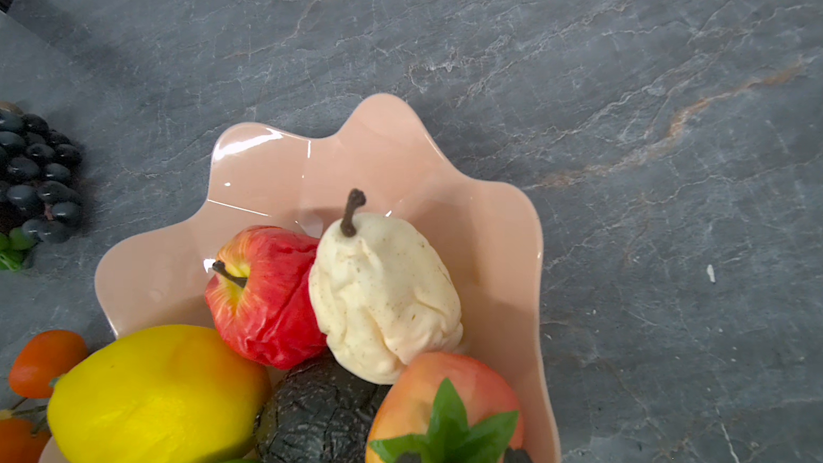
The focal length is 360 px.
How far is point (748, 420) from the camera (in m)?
0.17
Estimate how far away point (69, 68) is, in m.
0.40
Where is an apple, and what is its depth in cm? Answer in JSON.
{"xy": [265, 296], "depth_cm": 16.0}
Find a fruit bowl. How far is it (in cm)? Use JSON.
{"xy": [270, 168], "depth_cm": 21.4}
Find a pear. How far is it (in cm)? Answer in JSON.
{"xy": [387, 301], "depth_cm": 12.5}
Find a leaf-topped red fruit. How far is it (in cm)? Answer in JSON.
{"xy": [436, 394], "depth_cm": 10.7}
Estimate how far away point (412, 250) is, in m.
0.13
